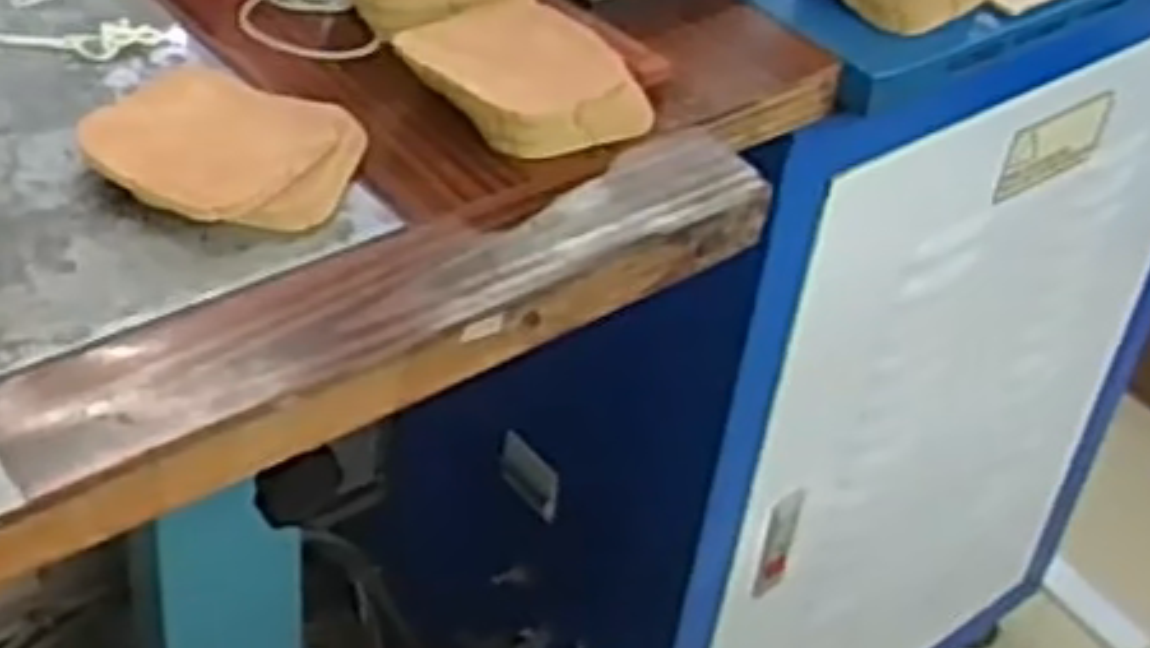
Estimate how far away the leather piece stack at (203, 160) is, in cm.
61.2
